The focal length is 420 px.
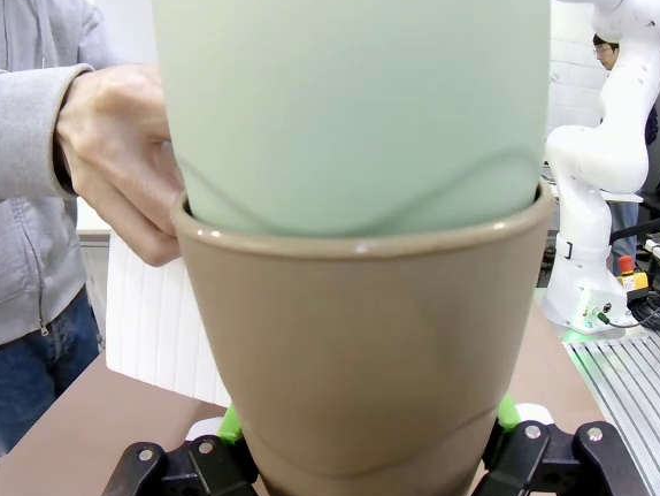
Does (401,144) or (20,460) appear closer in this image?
(401,144)

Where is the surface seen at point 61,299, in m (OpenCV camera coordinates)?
(-0.444, 0.085, 0.587)

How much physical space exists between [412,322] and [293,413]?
0.030 metres

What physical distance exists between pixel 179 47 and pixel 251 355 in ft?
0.177

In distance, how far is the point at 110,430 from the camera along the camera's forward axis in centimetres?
35.4

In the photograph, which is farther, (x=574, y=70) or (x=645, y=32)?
(x=574, y=70)

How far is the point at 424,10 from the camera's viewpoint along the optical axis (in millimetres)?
49

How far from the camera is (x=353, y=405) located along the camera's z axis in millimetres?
71

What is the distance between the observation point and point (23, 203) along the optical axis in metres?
0.476

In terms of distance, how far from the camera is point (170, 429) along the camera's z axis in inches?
14.33

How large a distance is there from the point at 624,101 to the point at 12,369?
1.150 m

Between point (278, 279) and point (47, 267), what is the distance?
2.111 ft

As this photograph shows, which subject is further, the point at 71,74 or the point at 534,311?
the point at 534,311

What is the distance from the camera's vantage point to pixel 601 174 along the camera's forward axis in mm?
622

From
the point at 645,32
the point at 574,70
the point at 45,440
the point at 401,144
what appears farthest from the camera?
the point at 574,70

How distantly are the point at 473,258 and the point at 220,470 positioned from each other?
0.074 meters

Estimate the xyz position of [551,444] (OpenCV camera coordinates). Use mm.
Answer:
(55, 49, 86)

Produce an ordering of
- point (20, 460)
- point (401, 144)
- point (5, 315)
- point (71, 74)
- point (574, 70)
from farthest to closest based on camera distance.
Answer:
point (574, 70), point (5, 315), point (20, 460), point (71, 74), point (401, 144)

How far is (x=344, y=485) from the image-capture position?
8.2 centimetres

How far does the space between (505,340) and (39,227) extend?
637mm

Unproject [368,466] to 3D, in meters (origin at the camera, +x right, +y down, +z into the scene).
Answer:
(0.008, 0.045, 0.078)

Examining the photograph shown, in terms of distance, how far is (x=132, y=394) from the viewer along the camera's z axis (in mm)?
412

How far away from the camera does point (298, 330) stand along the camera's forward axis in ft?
0.214
